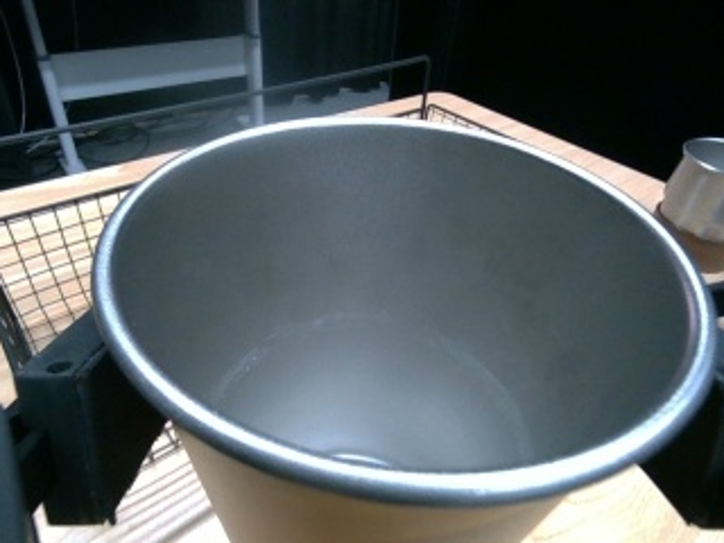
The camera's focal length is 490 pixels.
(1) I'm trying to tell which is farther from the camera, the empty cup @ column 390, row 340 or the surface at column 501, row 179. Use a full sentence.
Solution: Comparing the surface at column 501, row 179 and the empty cup @ column 390, row 340, the more distant object is the empty cup @ column 390, row 340.
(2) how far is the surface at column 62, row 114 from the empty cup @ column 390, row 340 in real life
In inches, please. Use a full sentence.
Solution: The real-world distance between the empty cup @ column 390, row 340 and the surface at column 62, row 114 is approximately 71.7 inches.
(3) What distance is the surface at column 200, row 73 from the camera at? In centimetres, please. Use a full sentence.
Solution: Measured from the camera, the surface at column 200, row 73 is 176.3 centimetres away.
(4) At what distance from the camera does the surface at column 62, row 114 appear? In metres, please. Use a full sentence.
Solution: The estimated depth of the surface at column 62, row 114 from the camera is 1.545 metres.
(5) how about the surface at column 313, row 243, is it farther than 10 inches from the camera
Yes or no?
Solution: no
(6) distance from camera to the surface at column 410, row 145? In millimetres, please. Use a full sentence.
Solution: The z-distance from the camera to the surface at column 410, row 145 is 94 millimetres.
